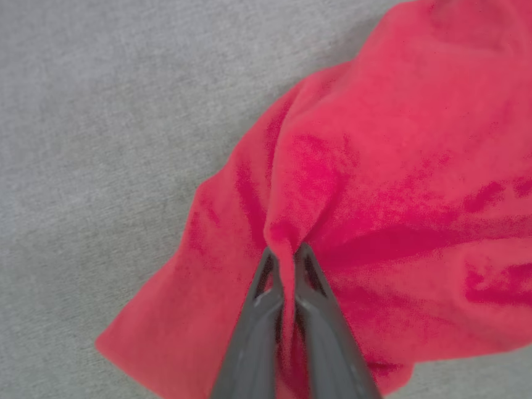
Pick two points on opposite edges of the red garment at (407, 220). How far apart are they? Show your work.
Real size ~ 14.3 cm
Edges: (354, 59), (452, 358)
Apparent size = sqrt((452 - 354)**2 + (358 - 59)**2) = 315 px
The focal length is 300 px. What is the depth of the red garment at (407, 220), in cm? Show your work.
Distance from the camera = focal length * real size / apparent size = 300 * 14.3 / 315 = 13.6 cm
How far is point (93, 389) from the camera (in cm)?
15.3
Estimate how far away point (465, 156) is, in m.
0.139
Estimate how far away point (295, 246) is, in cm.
11.2
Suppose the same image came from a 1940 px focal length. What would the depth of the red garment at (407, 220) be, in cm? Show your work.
Distance from the camera = focal length * real size / apparent size = 1940 * 14.3 / 315 = 88.1 cm
